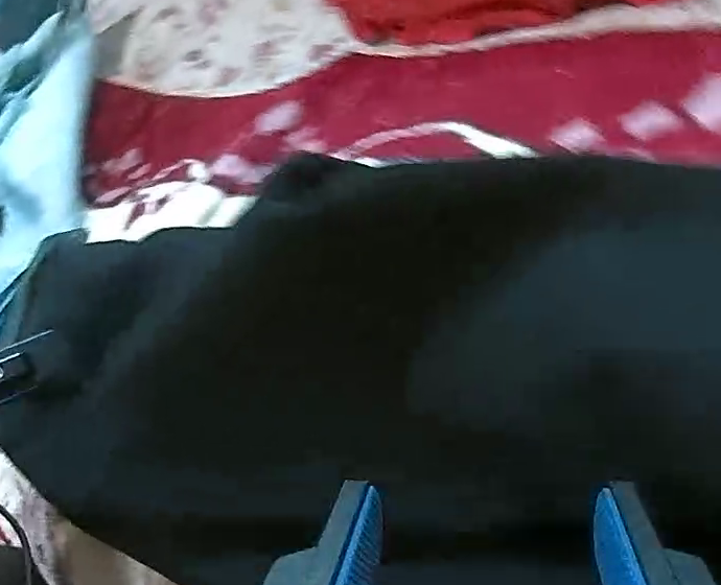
Which is closer to the camera if you compare the spot at [31, 400] and the spot at [206, 475]? -> The spot at [206, 475].
Does the spot at [653, 8] lie farther from the camera than the spot at [210, 376]? -> Yes.
Could you estimate how far the spot at [118, 229] is from the camera (centimetres)? -> Roughly 48.4 cm.
what is distance of the spot at [147, 192] to the camera
In centimetres, please. -> Roughly 50.2 cm.
The spot at [620, 521] — depth (centimetres)? -> Roughly 9.7 cm.
Find the real distance, not the image one, between the spot at [620, 521] and the spot at [206, 475]. In centimetres, please. -> Roughly 15.3 cm.
dist the spot at [653, 8] to the spot at [210, 376] (centimetres)? -> Roughly 34.0 cm.
